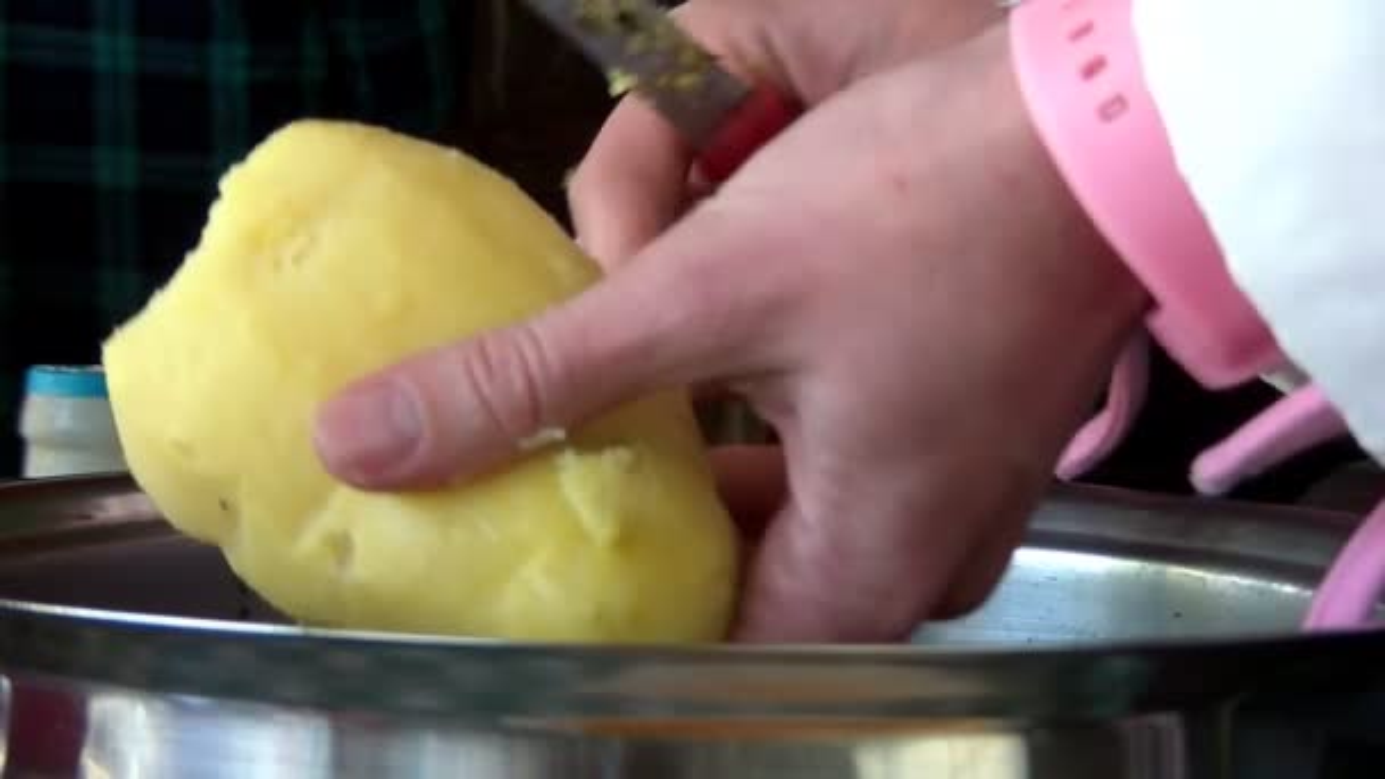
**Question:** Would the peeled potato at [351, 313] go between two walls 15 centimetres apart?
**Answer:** yes

